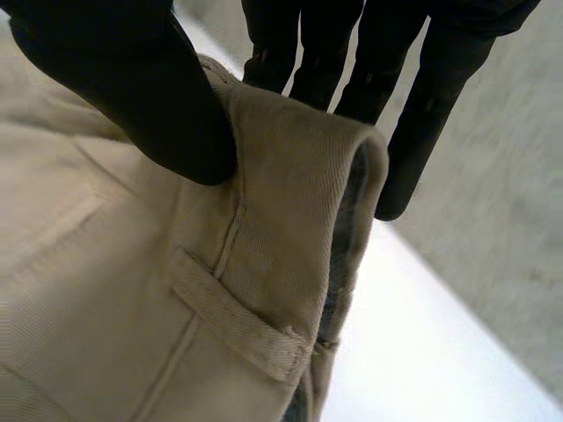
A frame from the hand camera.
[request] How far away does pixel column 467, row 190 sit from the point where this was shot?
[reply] 50.4 cm
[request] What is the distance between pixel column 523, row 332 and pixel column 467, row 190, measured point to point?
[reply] 22.2 cm
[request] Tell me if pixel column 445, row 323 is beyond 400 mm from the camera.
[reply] yes
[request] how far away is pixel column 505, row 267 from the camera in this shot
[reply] 49.5 cm
